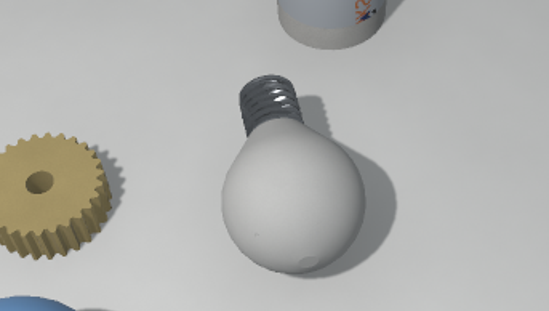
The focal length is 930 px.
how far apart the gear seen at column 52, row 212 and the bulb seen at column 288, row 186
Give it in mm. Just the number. 110
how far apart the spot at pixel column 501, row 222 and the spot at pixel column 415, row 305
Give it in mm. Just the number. 57
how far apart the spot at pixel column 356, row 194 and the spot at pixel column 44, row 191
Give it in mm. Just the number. 148
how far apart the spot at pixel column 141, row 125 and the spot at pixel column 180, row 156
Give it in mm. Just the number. 27
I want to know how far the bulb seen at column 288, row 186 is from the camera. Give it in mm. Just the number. 353
